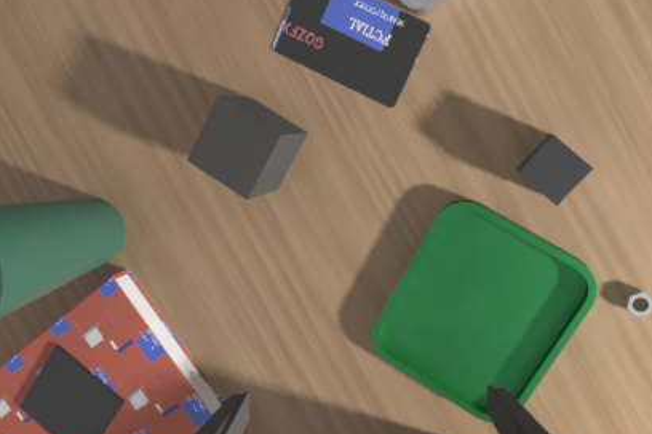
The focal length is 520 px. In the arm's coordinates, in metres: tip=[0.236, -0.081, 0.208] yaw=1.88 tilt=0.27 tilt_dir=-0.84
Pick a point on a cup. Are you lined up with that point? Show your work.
Cup: at (37, 249)
Spot straight below the gripper: (439, 244)
Gap right in the picture ≈ -0.215 m
Gap up in the picture ≈ 0.005 m
Picture right, in the arm's axes = (cos(yaw), sin(yaw)) = (cos(1.88), sin(1.88)) = (-0.304, 0.953)
Picture up, in the arm's axes = (-sin(yaw), cos(yaw)) = (-0.953, -0.304)
Move = gap right × picture right + gap up × picture up = -0.215 × (-0.304, 0.953) + 0.005 × (-0.953, -0.304) = (0.061, -0.206) m
New position = tip + move = (0.236, -0.081) + (0.061, -0.206) = (0.297, -0.287) m
Distance to move = √(0.061² + (-0.206)²) = 0.215 m
Lined up (within 0.02 m)? 0.215 ≥ 0.02, so no
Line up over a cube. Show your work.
Cube: at (553, 168)
Spot straight below the gripper: (439, 244)
Gap right in the picture ≈ 0.062 m
Gap up in the picture ≈ 0.049 m
Picture right, in the arm's axes = (cos(yaw), sin(yaw)) = (cos(1.88), sin(1.88)) = (-0.304, 0.953)
Picture up, in the arm's axes = (-sin(yaw), cos(yaw)) = (-0.953, -0.304)
Move = gap right × picture right + gap up × picture up = 0.062 × (-0.304, 0.953) + 0.049 × (-0.953, -0.304) = (-0.066, 0.044) m
New position = tip + move = (0.236, -0.081) + (-0.066, 0.044) = (0.170, -0.037) m
Distance to move = √((-0.066)² + 0.044²) = 0.079 m
Lined up already (within 0.02 m)? 0.079 ≥ 0.02, so no
